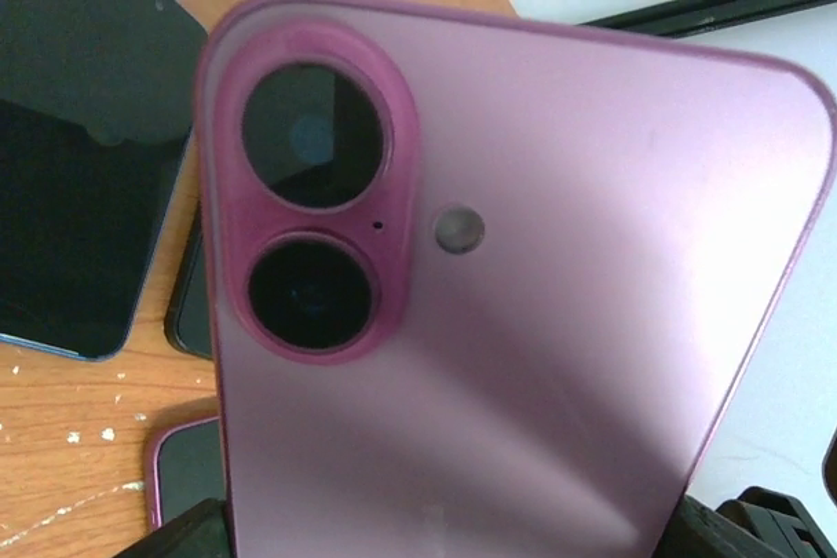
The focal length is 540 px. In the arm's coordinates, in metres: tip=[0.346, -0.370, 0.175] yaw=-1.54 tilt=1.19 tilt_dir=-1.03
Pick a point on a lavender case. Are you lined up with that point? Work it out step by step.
Lavender case: at (457, 476)
Going straight down, the gripper lands at: (443, 529)
Gap right in the image ≈ -0.009 m (as if seen from straight overhead; perspective puts the point's pixel right of the landing spot)
Gap up in the image ≈ 0.012 m
Image right, in the arm's axes = (cos(yaw), sin(yaw)) = (cos(-1.54), sin(-1.54)) = (0.031, -1.000)
Image up, in the arm's axes = (-sin(yaw), cos(yaw)) = (1.000, 0.031)
Move = gap right × image right + gap up × image up = -0.009 × (0.031, -1.000) + 0.012 × (1.000, 0.031) = (0.012, 0.009) m
Goal = tip + move = (0.346, -0.370) + (0.012, 0.009) = (0.358, -0.361) m
Length of the move = √(0.012² + 0.009²) = 0.015 m
Lined up (within 0.02 m)? 0.015 < 0.02, so yes
